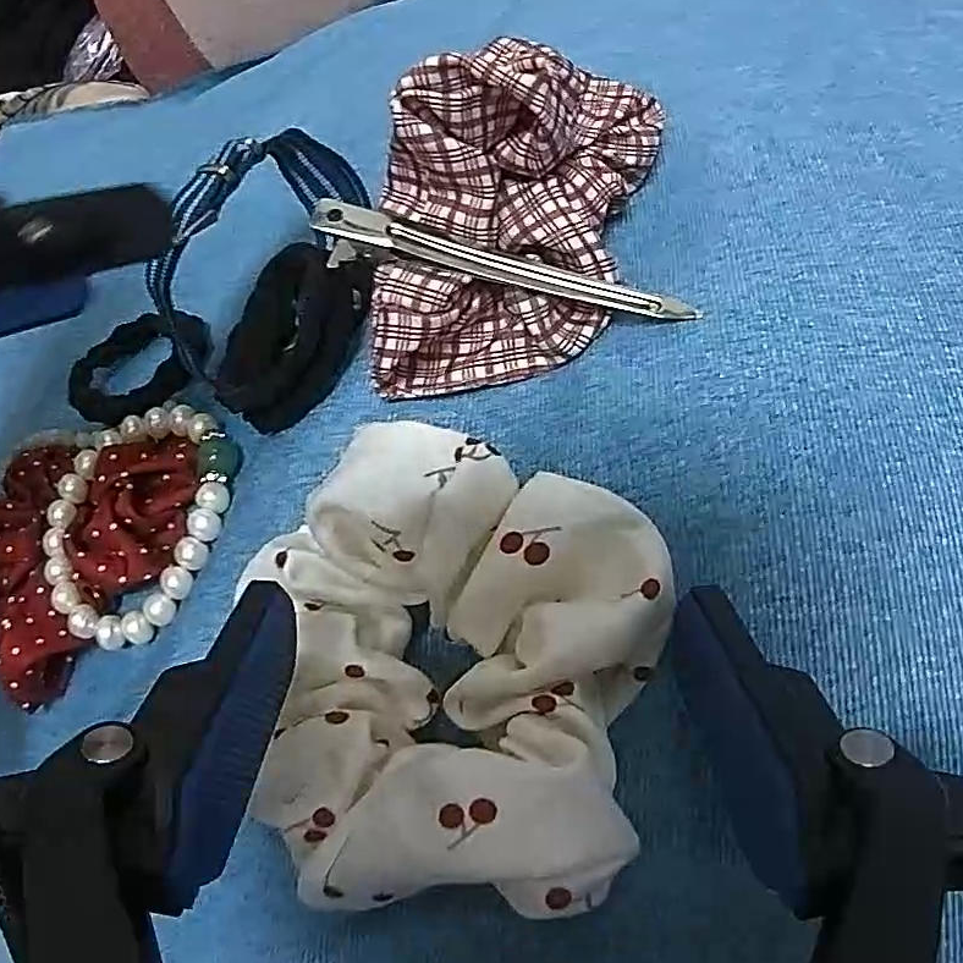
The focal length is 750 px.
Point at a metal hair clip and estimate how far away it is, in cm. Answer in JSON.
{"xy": [369, 231], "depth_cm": 16.3}
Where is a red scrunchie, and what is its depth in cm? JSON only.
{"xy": [125, 529], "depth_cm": 19.0}
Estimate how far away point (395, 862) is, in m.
0.09
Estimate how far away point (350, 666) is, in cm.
12.4
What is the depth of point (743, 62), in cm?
21.1
